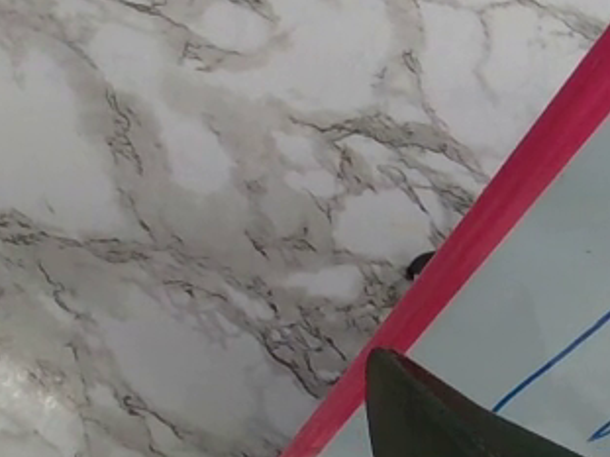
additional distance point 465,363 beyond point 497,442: 65 mm
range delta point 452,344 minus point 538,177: 36 mm
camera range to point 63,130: 340 mm
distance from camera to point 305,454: 190 mm
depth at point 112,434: 315 mm
